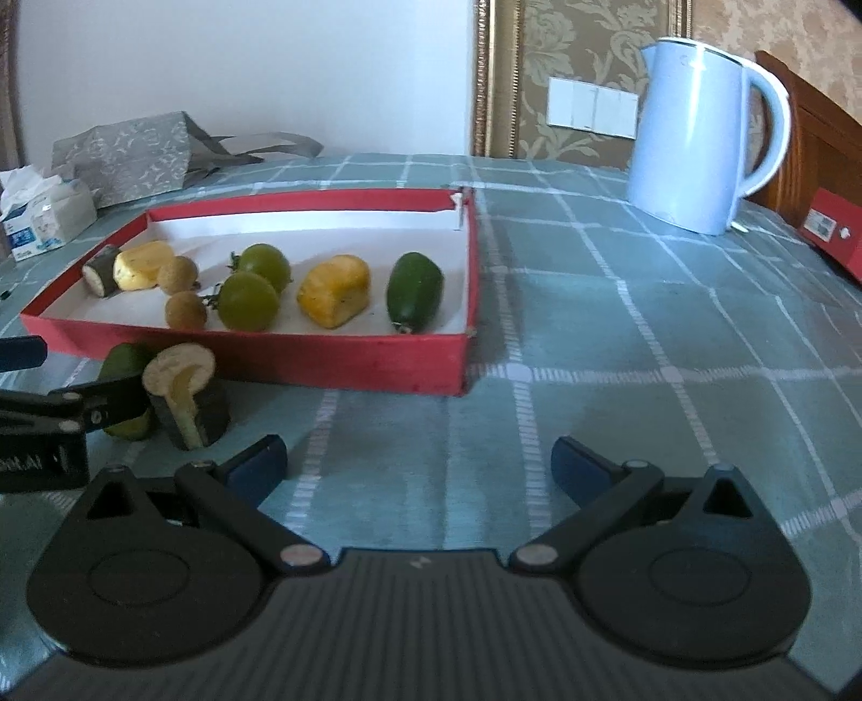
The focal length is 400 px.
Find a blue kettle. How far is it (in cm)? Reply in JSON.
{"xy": [687, 173], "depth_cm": 36.0}
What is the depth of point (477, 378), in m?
0.194
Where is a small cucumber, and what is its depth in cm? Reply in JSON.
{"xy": [414, 290], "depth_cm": 20.5}
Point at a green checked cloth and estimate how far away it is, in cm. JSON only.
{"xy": [633, 334], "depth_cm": 22.3}
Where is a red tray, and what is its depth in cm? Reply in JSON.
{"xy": [363, 354], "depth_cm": 16.9}
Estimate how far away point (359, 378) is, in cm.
18.0
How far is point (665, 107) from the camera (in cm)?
34.7
